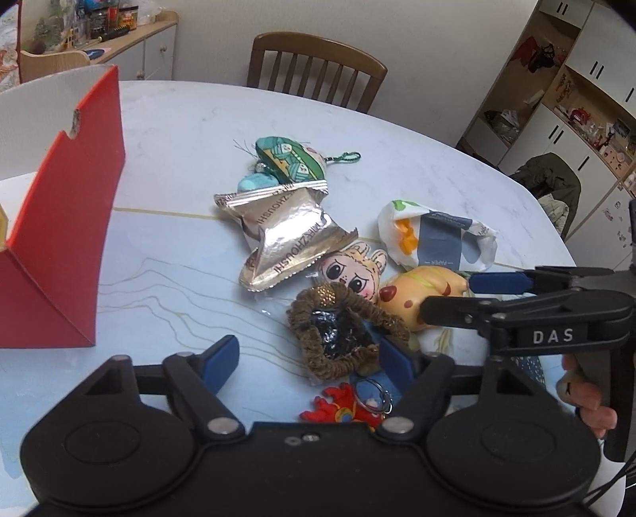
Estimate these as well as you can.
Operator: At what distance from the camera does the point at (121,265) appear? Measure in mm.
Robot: 188
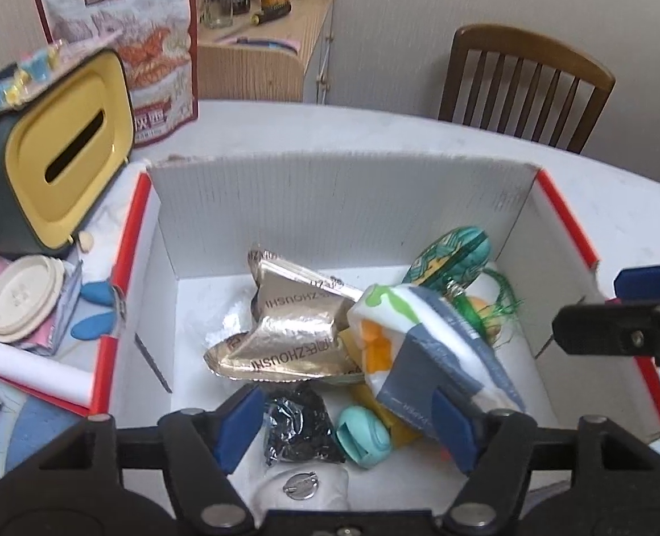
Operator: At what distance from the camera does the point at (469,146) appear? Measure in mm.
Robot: 480
